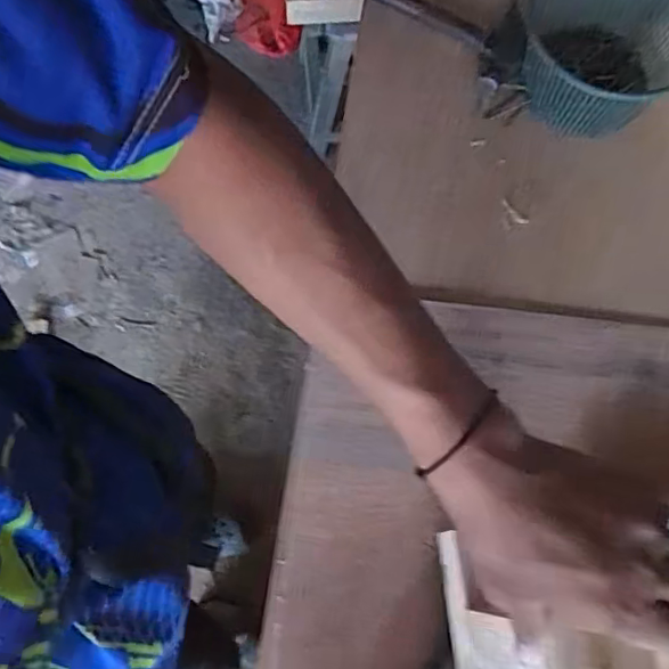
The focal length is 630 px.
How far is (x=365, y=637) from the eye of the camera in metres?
0.591

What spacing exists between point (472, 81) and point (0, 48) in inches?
26.04

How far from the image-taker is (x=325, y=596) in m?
0.597

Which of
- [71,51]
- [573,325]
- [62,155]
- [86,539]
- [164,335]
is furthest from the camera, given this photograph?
[164,335]

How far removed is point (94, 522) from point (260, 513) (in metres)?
1.010

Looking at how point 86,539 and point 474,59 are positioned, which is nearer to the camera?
point 86,539

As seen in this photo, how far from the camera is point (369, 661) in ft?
1.922

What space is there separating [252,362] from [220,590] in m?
0.504

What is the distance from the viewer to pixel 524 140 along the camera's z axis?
0.751 m

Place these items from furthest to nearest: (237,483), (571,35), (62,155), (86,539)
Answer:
(237,483)
(571,35)
(86,539)
(62,155)

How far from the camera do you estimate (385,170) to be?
82.2 cm

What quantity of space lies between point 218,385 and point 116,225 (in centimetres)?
51.3

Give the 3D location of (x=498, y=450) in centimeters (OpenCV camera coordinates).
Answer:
(8.0, 5.7, 31.3)

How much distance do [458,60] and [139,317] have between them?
101.5 cm

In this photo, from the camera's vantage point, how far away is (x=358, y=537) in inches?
23.94

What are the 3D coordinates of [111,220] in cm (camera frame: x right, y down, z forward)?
(-57.9, -29.4, 161.8)

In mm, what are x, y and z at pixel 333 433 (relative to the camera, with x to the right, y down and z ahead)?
(-2, 100, 634)

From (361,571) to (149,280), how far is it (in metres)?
1.136

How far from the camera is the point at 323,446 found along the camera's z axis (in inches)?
24.74

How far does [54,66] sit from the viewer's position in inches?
9.45

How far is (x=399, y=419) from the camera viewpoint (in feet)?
1.045

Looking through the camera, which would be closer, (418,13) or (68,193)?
(418,13)

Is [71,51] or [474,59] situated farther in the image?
[474,59]
